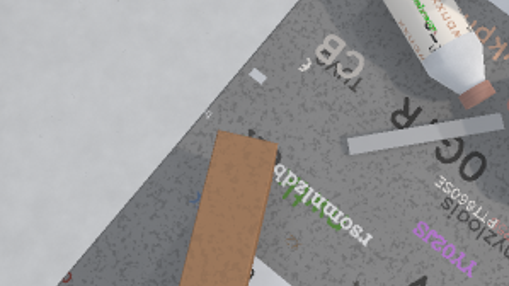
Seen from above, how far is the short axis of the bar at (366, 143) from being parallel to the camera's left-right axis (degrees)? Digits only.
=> 81
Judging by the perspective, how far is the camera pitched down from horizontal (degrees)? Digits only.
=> 80
